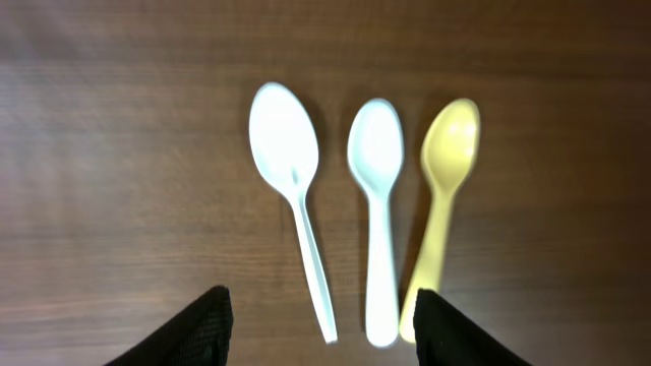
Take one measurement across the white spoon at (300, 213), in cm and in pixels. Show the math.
True size ≈ 17.1 cm
Opposite edges: (268, 82), (333, 342)
Size in the image = √((333 - 268)² + (342 - 82)²) = 268 px
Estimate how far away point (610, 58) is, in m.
0.21
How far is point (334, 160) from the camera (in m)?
0.20
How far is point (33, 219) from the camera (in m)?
0.19
